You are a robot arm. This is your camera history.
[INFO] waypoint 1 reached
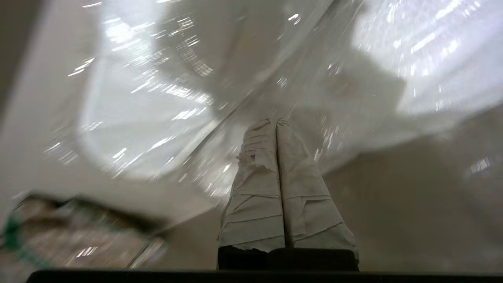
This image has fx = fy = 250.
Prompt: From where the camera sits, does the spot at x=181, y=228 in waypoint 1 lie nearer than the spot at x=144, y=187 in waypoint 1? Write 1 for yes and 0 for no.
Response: 0

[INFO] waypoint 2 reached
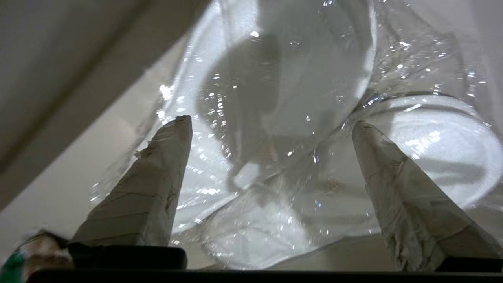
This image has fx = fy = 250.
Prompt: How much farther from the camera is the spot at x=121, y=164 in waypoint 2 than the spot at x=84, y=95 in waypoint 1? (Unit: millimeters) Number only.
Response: 44

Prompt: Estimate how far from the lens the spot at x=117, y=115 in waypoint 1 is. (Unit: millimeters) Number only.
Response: 205

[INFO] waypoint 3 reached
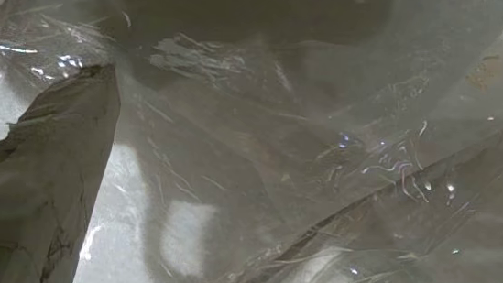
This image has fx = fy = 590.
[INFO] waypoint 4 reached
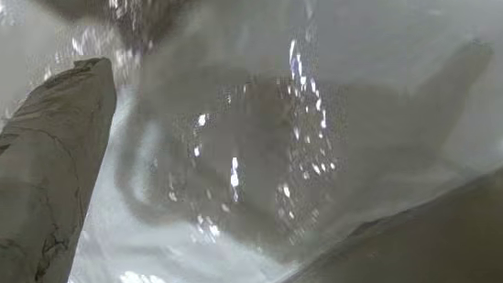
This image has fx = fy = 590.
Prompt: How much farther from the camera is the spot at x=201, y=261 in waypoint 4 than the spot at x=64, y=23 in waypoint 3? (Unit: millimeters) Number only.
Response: 54

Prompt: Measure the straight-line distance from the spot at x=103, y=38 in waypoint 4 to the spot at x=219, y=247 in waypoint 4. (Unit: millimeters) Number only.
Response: 81

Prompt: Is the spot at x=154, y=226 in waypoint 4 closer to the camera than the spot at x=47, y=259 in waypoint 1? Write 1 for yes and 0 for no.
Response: 1

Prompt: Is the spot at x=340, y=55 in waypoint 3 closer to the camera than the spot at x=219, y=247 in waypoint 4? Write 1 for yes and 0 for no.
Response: 1

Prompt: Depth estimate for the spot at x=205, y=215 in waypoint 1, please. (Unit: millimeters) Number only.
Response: 315

